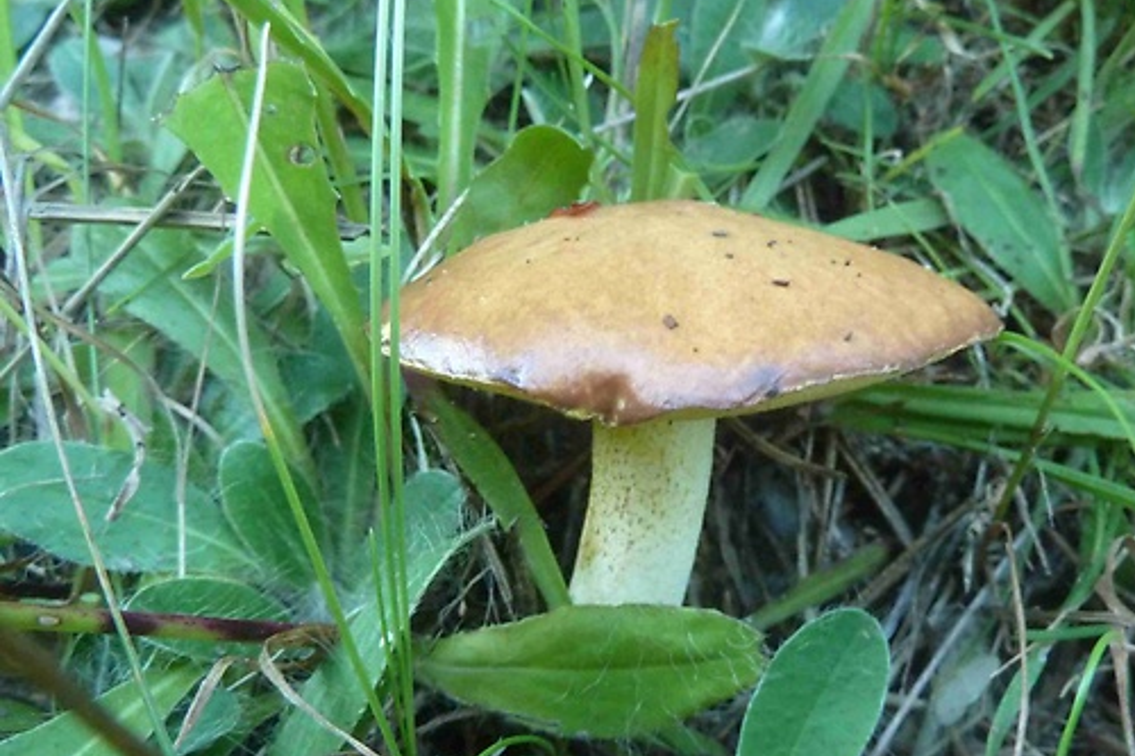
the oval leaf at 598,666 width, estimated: 1.7 centimeters
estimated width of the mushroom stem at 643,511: 1.6 centimeters
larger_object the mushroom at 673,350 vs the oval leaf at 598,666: the mushroom
